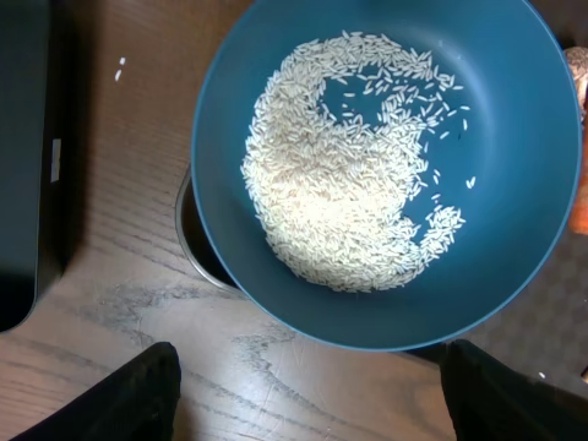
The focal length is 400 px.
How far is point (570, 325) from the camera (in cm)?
28.2
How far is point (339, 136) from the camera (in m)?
0.235
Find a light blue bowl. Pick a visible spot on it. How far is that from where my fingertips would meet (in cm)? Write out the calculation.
Where the fingertips would meet: pixel (308, 361), depth ≈ 9.5 cm
Light blue bowl: pixel (489, 41), depth ≈ 21.7 cm
Ahead = object depth - fingertip depth = 21.7 - 9.5 = 12.2 cm
Right of the fingertips ≈ 9.8 cm
Down from the fingertips ≈ -13.2 cm
Total distance = sqrt(ahead^2 + right^2 + down^2) = sqrt(12.2^2 + 9.8^2 + (-13.2)^2) = 20.5 cm
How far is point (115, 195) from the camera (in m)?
0.238
